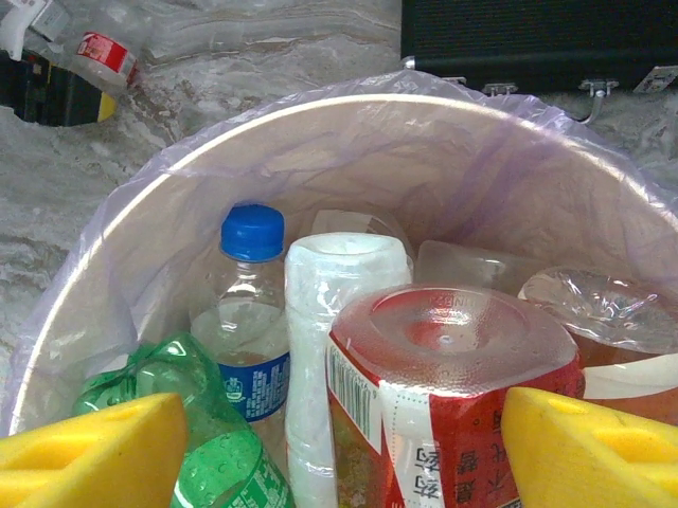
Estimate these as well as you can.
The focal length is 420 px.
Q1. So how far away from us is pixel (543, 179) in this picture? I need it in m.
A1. Around 0.165 m.

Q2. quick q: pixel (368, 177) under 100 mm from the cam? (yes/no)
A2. No.

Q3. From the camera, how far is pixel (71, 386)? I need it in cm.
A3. I'd say 17.2 cm.

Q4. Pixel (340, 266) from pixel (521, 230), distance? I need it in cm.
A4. Around 10.0 cm, point to point.

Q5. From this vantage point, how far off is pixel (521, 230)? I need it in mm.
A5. I'd estimate 203 mm.

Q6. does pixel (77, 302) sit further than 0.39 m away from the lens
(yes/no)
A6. No.

